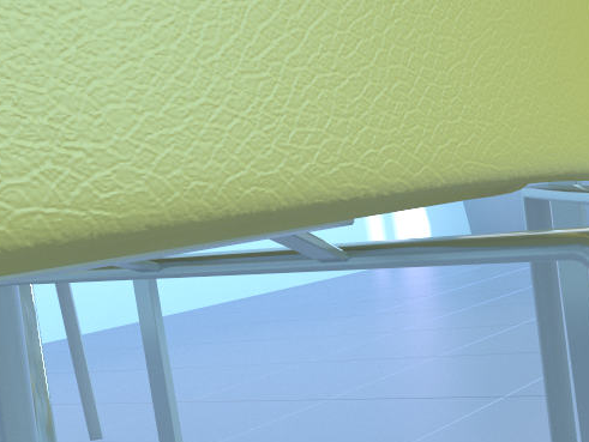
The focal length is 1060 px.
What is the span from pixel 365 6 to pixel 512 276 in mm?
3691

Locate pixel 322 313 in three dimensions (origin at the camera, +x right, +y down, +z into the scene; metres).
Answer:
(0.09, 0.31, 3.51)

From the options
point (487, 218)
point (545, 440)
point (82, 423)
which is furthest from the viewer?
point (487, 218)

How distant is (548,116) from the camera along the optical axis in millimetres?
288

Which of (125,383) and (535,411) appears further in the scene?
(125,383)

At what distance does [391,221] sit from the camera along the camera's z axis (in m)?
5.67

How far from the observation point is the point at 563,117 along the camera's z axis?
30 centimetres

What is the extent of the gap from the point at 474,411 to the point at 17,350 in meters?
1.08

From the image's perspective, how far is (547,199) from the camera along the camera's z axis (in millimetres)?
834

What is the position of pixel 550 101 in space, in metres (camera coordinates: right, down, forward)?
(0.07, -0.03, 0.29)

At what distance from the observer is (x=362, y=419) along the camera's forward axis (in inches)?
65.1

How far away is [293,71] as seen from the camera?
203 mm

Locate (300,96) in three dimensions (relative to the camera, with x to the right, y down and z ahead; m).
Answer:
(0.00, -0.02, 0.20)

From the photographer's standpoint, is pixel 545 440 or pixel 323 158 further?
pixel 545 440

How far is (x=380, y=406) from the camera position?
1.74 meters

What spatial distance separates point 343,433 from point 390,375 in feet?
1.57

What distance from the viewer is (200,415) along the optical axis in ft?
6.32

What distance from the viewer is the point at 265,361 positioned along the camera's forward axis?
2.53 meters

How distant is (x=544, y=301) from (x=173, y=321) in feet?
10.6

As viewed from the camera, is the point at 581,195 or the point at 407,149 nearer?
the point at 407,149

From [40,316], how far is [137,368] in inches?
51.9

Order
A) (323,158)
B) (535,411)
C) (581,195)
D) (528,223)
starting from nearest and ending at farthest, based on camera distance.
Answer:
(323,158), (581,195), (528,223), (535,411)

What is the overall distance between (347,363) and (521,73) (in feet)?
6.69
